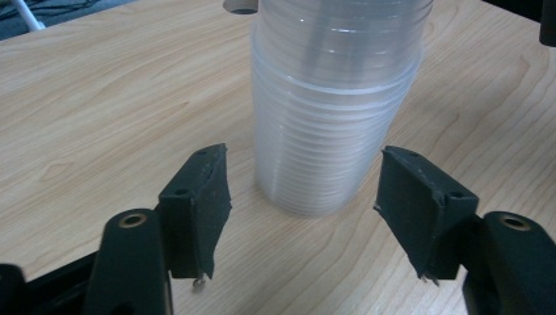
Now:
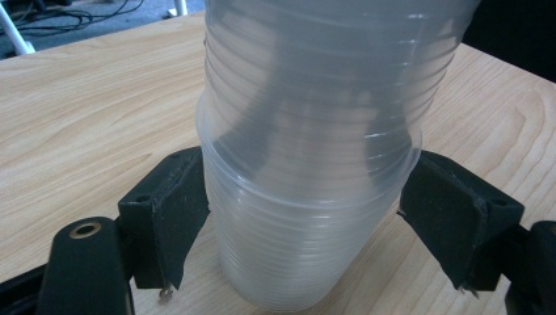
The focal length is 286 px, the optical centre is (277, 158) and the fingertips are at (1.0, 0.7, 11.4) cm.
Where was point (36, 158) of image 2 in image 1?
[91, 107]
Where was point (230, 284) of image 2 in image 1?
[266, 198]
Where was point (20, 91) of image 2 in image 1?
[66, 54]
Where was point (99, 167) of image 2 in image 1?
[146, 113]
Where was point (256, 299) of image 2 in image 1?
[286, 206]
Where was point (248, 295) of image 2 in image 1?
[282, 204]
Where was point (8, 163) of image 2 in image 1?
[70, 112]
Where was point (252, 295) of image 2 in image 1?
[285, 203]
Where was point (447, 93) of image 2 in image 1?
[455, 44]
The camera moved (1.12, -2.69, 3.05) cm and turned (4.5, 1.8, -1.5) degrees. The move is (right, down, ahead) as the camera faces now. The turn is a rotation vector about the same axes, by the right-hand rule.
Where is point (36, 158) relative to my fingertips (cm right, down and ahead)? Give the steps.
In image 1: (91, 107)
Lens distortion: small
Without the rotation = (91, 107) rotated by (-4.5, -1.8, 1.5) degrees = (81, 124)
Disparity in x = 81 - 36 = 45 px
Pixels from centre = 81 - 277 = -196 px
Depth = (focal length × move right - pixels from centre × move ahead) / disparity = (286 × 1.12 - (-196) × 3.05) / 45 = (320.32 - (-597.8)) / 45 = 918.12 / 45 = 20.4 cm
Right of the camera ≈ -17.5 cm
Down from the camera ≈ 0.0 cm
Offset = (right, down, depth) - fingertips = (-17.5, 0.0, 20.4) - (1.0, 0.7, 11.4) = (-18.5, -0.7, 9.0) cm
Between the fingers? no
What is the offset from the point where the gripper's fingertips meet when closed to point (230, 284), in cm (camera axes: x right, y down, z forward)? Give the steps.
In image 1: (266, 198)
Lens distortion: small
Without the rotation = (266, 198) rotated by (-4.5, -1.8, 1.5) degrees = (255, 221)
Disparity in y = 221 - 284 = -63 px
Pixels from centre = 221 - 158 = 63 px
Depth = (focal length × move down - pixels from centre × move ahead) / disparity = (286 × (-2.69) - 63 × 3.05) / (-63) = (-769.34 - 192.15) / (-63) = -961.49 / (-63) = 15.3 cm
Right of the camera = (x - centre x) × depth / focal length = (230 - 277) × 15.3 / 286 = -2.5 cm
Down from the camera = (y - centre y) × depth / focal length = (284 - 158) × 15.3 / 286 = 6.7 cm
Offset = (right, down, depth) - fingertips = (-2.5, 6.7, 15.3) - (1.0, 0.7, 11.4) = (-3.5, 6.0, 3.9) cm
Between the fingers? no
